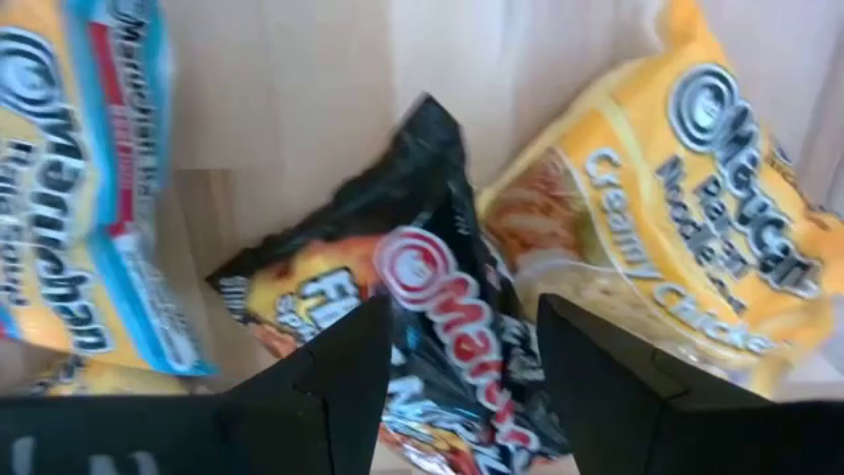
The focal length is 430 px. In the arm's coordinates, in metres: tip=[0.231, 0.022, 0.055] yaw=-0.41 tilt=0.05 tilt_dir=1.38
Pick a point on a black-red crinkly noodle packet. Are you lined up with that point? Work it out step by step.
Black-red crinkly noodle packet: pixel (422, 297)
Where the gripper would land: (473, 295)
Error right in the picture ≈ -0.015 m
Error up in the picture ≈ -0.001 m
Picture right, in the arm's axes = (cos(yaw), sin(yaw)) = (cos(-0.41), sin(-0.41)) = (0.917, -0.399)
Picture up, in the arm's axes = (-sin(yaw), cos(yaw)) = (0.399, 0.917)
Move = error right * picture right + error up * picture up = -0.015 * (0.917, -0.399) + (-0.001) * (0.399, 0.917) = (-0.014, 0.005) m
New position = tip + move = (0.231, 0.022) + (-0.014, 0.005) = (0.217, 0.027) m
Distance to move = sqrt((-0.014)^2 + 0.005^2) = 0.015 m
Lined up (within 0.02 m)? 0.015 < 0.02, so yes
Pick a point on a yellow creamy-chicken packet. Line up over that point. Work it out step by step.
Yellow creamy-chicken packet: pixel (660, 231)
Where the gripper would land: (473, 295)
Error right in the picture ≈ 0.055 m
Error up in the picture ≈ 0.015 m
Picture right, in the arm's axes = (cos(yaw), sin(yaw)) = (cos(-0.41), sin(-0.41)) = (0.917, -0.399)
Picture up, in the arm's axes = (-sin(yaw), cos(yaw)) = (0.399, 0.917)
Move = error right * picture right + error up * picture up = 0.055 * (0.917, -0.399) + 0.015 * (0.399, 0.917) = (0.056, -0.008) m
New position = tip + move = (0.231, 0.022) + (0.056, -0.008) = (0.287, 0.014) m
Distance to move = sqrt(0.056^2 + (-0.008)^2) = 0.057 m
Already lined up (within 0.02 m)? 0.057 >= 0.02, so no
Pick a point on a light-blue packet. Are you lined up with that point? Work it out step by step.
Light-blue packet: pixel (79, 226)
Where the gripper would land: (473, 295)
Error right in the picture ≈ -0.110 m
Error up in the picture ≈ 0.019 m
Picture right, in the arm's axes = (cos(yaw), sin(yaw)) = (cos(-0.41), sin(-0.41)) = (0.917, -0.399)
Picture up, in the arm's axes = (-sin(yaw), cos(yaw)) = (0.399, 0.917)
Move = error right * picture right + error up * picture up = -0.110 * (0.917, -0.399) + 0.019 * (0.399, 0.917) = (-0.093, 0.061) m
New position = tip + move = (0.231, 0.022) + (-0.093, 0.061) = (0.138, 0.083) m
Distance to move = sqrt((-0.093)^2 + 0.061^2) = 0.111 m
Lined up (within 0.02 m)? 0.111 >= 0.02, so no
